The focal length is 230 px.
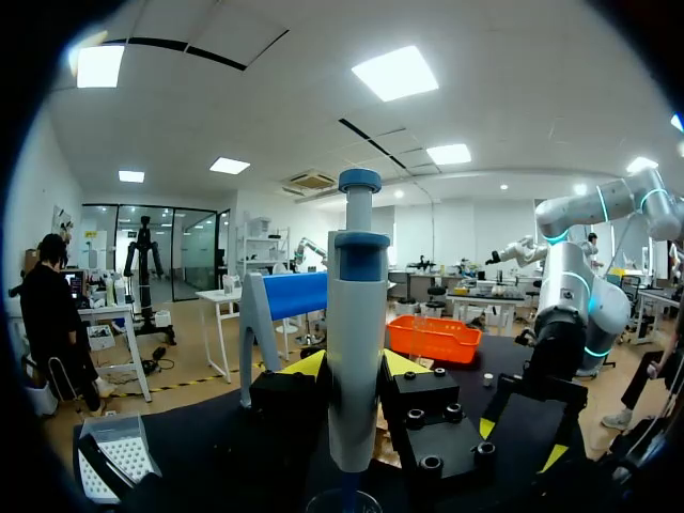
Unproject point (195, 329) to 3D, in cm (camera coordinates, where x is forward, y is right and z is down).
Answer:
(269.0, -233.4, 92.3)

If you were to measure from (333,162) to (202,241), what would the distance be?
13.011ft

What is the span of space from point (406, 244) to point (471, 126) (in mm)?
3840

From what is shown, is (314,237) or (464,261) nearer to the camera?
(464,261)

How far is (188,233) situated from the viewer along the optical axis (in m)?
4.552

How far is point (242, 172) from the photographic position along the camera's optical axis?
11.654 ft

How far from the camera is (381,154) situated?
3.090 m

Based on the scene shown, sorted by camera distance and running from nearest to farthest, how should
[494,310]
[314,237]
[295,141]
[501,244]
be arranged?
[295,141] < [494,310] < [501,244] < [314,237]

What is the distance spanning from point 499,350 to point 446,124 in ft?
8.292

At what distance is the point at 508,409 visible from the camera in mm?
308

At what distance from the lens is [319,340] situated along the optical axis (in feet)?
9.316

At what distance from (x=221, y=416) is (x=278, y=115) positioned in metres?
2.693

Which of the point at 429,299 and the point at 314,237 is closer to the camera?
the point at 429,299

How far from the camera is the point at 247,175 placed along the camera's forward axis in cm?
375.5

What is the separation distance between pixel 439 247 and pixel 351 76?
443.5cm

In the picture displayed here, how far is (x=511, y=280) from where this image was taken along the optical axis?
3.202 m

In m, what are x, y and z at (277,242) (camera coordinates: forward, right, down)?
(5.153, -1.772, -0.605)

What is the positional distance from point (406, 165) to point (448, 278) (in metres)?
2.197

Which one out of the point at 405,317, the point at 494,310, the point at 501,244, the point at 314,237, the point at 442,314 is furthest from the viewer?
the point at 314,237

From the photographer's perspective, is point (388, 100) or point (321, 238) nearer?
point (388, 100)

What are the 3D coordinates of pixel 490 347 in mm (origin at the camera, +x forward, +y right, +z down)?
(634, 468, 273)

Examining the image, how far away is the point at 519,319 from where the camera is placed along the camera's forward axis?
3232mm

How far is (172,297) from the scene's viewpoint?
13.665 feet
